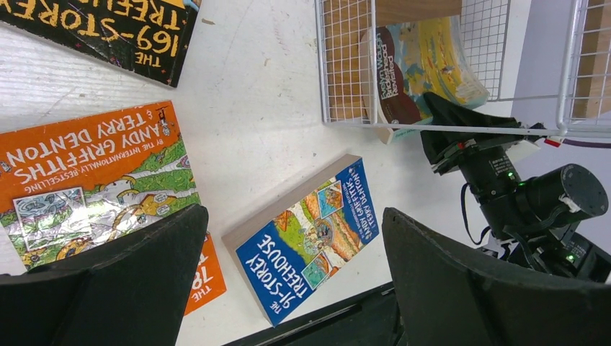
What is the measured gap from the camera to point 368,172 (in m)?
0.456

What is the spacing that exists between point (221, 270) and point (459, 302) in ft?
0.997

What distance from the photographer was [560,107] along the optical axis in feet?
0.640

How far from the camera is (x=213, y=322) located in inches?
13.67

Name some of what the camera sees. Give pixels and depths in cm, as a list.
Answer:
- orange book [94,173]: 23.2 cm

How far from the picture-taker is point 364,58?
0.334 metres

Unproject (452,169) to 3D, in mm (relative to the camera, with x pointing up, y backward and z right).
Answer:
(11, -423, 202)

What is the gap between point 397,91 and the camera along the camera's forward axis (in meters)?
0.399

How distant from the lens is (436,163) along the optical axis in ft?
1.415

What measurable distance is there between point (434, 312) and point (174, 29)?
0.271 meters

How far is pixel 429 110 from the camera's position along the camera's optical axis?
16.36 inches

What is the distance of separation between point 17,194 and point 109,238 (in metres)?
0.065

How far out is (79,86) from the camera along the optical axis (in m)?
0.238

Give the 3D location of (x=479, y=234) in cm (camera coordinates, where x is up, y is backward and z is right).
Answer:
(-13.5, -72.3, 41.1)

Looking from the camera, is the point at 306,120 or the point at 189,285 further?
the point at 306,120

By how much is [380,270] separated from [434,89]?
0.966ft

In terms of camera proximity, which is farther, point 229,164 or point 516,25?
point 516,25

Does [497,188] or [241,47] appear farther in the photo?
[497,188]
